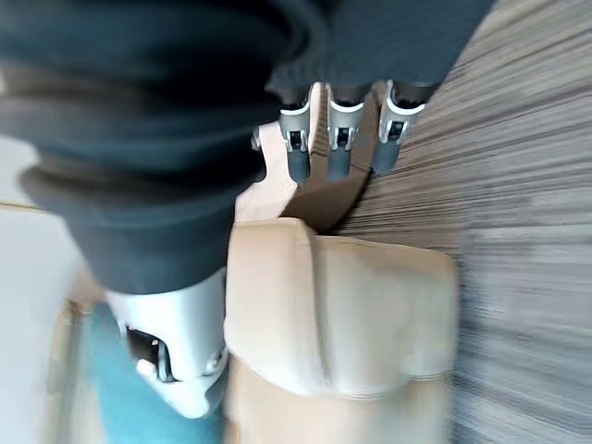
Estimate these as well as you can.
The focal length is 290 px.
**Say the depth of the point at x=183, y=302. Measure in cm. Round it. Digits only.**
7

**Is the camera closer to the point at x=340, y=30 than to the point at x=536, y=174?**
yes

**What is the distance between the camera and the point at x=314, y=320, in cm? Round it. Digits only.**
40

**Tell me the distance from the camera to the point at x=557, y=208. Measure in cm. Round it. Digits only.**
50

